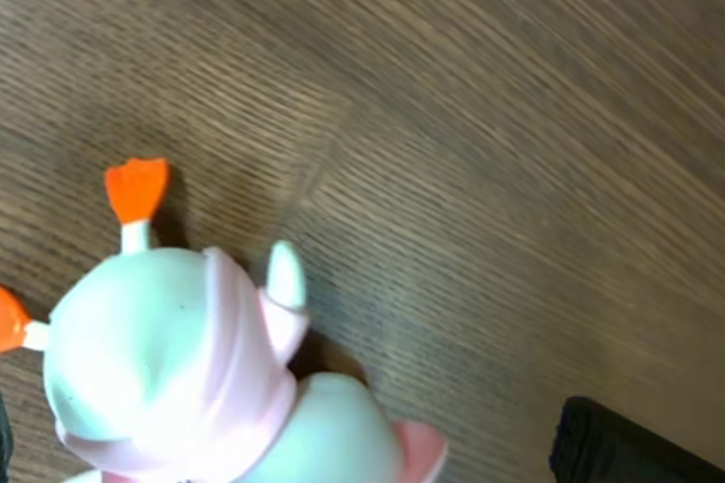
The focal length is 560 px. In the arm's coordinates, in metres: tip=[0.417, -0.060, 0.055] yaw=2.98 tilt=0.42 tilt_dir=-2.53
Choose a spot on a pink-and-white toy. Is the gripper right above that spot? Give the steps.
Pink-and-white toy: at (178, 378)
Where the gripper would land: (253, 357)
Error right in the image ≈ -0.017 m
Error up in the image ≈ -0.001 m
Image right, in the arm's axes = (cos(yaw), sin(yaw)) = (cos(2.98), sin(2.98)) = (-0.987, 0.161)
Image up, in the arm's axes = (-sin(yaw), cos(yaw)) = (-0.161, -0.987)
Move = error right · image right + error up · image up = -0.017 · (-0.987, 0.161) + (-0.001) · (-0.161, -0.987) = (0.017, -0.002) m
Target = tip + move = (0.417, -0.060) + (0.017, -0.002) = (0.434, -0.062) m
Length of the move = √(0.017² + (-0.002)²) = 0.017 m
Lined up (within 0.02 m)? 0.017 < 0.02, so yes
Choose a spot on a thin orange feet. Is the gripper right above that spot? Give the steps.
Thin orange feet: at (137, 188)
Where the gripper would land: (253, 357)
Error right in the image ≈ -0.023 m
Error up in the image ≈ 0.034 m
Image right, in the arm's axes = (cos(yaw), sin(yaw)) = (cos(2.98), sin(2.98)) = (-0.987, 0.161)
Image up, in the arm's axes = (-sin(yaw), cos(yaw)) = (-0.161, -0.987)
Move = error right · image right + error up · image up = -0.023 · (-0.987, 0.161) + 0.034 · (-0.161, -0.987) = (0.017, -0.037) m
Target = tip + move = (0.417, -0.060) + (0.017, -0.037) = (0.434, -0.097) m
Length of the move = √(0.017² + (-0.037)²) = 0.041 m
Lined up (within 0.02 m)? 0.041 ≥ 0.02, so no
